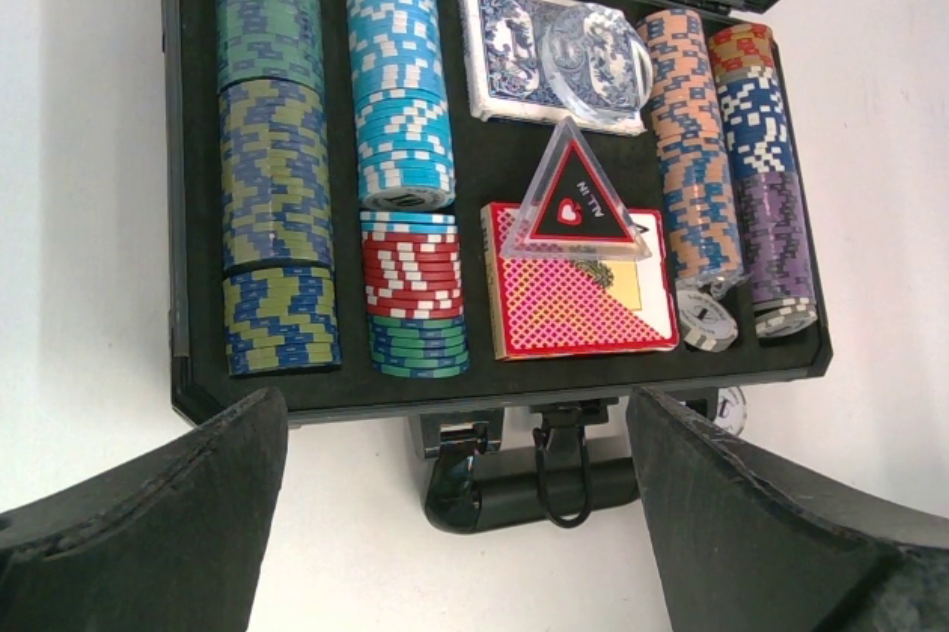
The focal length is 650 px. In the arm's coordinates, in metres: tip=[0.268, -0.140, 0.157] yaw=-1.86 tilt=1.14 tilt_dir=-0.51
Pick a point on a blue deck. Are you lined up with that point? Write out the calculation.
Blue deck: at (500, 53)
Where the gripper would land if lowered straight down: (344, 426)
Error right in the image ≈ 0.061 m
Error up in the image ≈ 0.164 m
Image right, in the arm's axes = (cos(yaw), sin(yaw)) = (cos(-1.86), sin(-1.86)) = (-0.285, -0.958)
Image up, in the arm's axes = (-sin(yaw), cos(yaw)) = (0.958, -0.285)
Move = error right × image right + error up × image up = 0.061 × (-0.285, -0.958) + 0.164 × (0.958, -0.285) = (0.140, -0.105) m
Goal = tip + move = (0.268, -0.140) + (0.140, -0.105) = (0.408, -0.245) m
Distance to move = √(0.140² + (-0.105)²) = 0.175 m
Lined up (within 0.02 m)? 0.175 ≥ 0.02, so no
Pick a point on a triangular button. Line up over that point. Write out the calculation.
Triangular button: at (570, 196)
Where the gripper would land if lowered straight down: (344, 426)
Error right in the image ≈ 0.087 m
Error up in the image ≈ 0.097 m
Image right, in the arm's axes = (cos(yaw), sin(yaw)) = (cos(-1.86), sin(-1.86)) = (-0.285, -0.958)
Image up, in the arm's axes = (-sin(yaw), cos(yaw)) = (0.958, -0.285)
Move = error right × image right + error up × image up = 0.087 × (-0.285, -0.958) + 0.097 × (0.958, -0.285) = (0.068, -0.111) m
Goal = tip + move = (0.268, -0.140) + (0.068, -0.111) = (0.336, -0.251) m
Distance to move = √(0.068² + (-0.111)²) = 0.130 m
Lined up already (within 0.02 m)? 0.130 ≥ 0.02, so no
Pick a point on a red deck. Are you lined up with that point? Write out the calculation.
Red deck: at (574, 306)
Where the gripper would land if lowered straight down: (344, 426)
Error right in the image ≈ 0.096 m
Error up in the image ≈ 0.053 m
Image right, in the arm's axes = (cos(yaw), sin(yaw)) = (cos(-1.86), sin(-1.86)) = (-0.285, -0.958)
Image up, in the arm's axes = (-sin(yaw), cos(yaw)) = (0.958, -0.285)
Move = error right × image right + error up × image up = 0.096 × (-0.285, -0.958) + 0.053 × (0.958, -0.285) = (0.023, -0.107) m
Goal = tip + move = (0.268, -0.140) + (0.023, -0.107) = (0.291, -0.247) m
Distance to move = √(0.023² + (-0.107)²) = 0.109 m
Lined up (within 0.02 m)? 0.109 ≥ 0.02, so no
